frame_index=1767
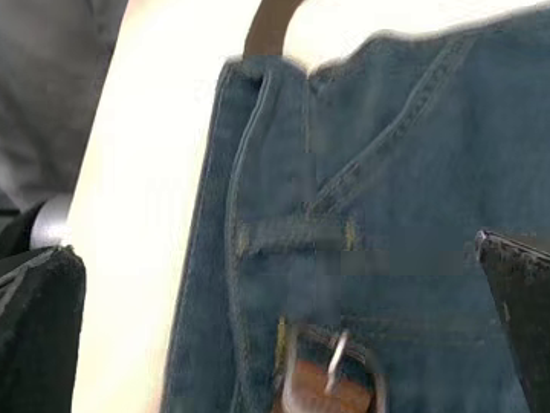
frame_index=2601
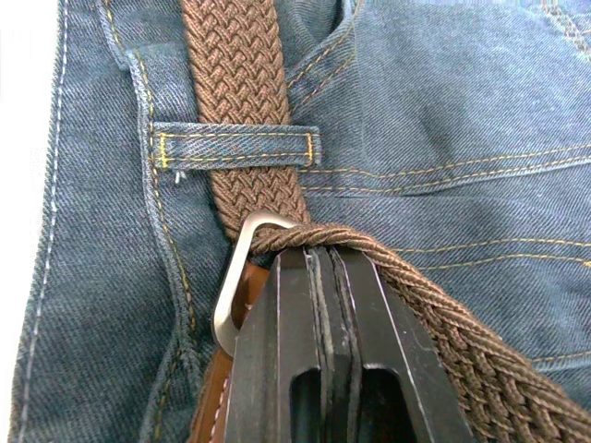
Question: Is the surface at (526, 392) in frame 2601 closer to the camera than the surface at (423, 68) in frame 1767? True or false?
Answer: true

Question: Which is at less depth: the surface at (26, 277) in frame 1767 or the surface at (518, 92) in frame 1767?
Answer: the surface at (26, 277) in frame 1767

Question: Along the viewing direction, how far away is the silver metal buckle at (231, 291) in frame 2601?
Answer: 8.0 centimeters

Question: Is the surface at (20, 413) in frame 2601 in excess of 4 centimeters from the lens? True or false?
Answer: true

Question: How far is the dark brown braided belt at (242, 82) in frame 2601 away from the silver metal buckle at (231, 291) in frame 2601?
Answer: 6.1 centimeters

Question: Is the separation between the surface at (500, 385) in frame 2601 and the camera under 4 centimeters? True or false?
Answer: false

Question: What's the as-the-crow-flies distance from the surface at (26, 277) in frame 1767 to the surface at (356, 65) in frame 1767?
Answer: 26.8 centimeters

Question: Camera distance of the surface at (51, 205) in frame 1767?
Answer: 35.3 centimeters

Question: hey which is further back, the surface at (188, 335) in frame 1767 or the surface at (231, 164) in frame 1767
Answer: the surface at (231, 164) in frame 1767

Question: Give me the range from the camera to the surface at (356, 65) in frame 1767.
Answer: 31.9 centimeters

